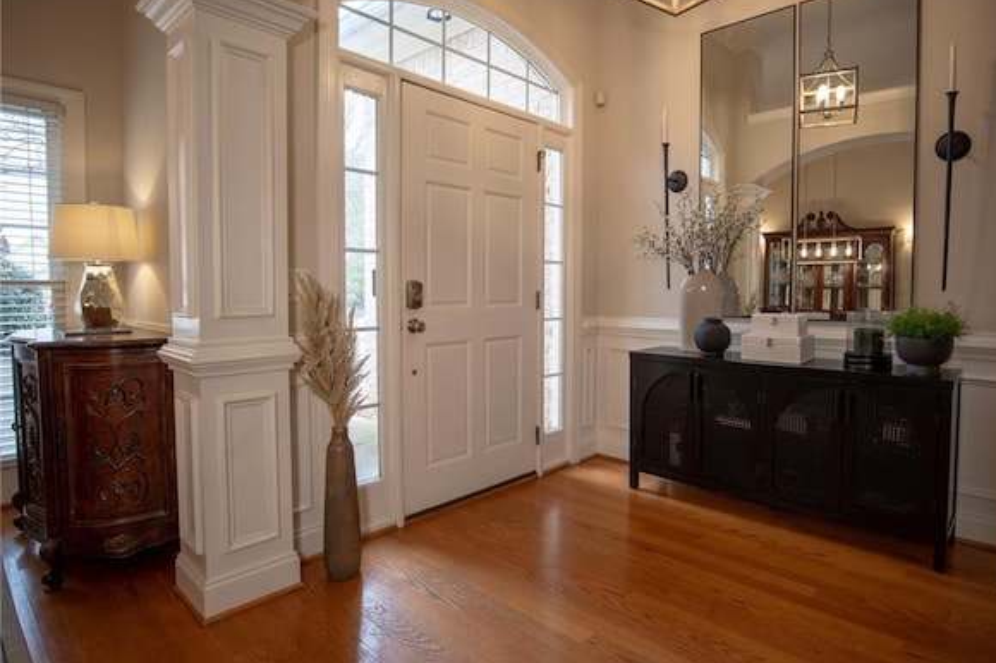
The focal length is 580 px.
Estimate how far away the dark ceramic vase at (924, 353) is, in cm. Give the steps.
Edge pixels: (893, 347), (954, 349)
True span ≈ 26.2 cm
Span in pixels = √((954 − 893)² + (349 − 347)²) = 61 px
Depth = focal length × true span / span in pixels = 580 × 26.2 / 61 = 249.1 cm
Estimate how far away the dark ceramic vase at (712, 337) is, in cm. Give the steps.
Edge pixels: (713, 317), (713, 357)
True span ≈ 21.4 cm
Span in pixels = 357 − 317 = 40 px
Depth = focal length × true span / span in pixels = 580 × 21.4 / 40 = 310.3 cm
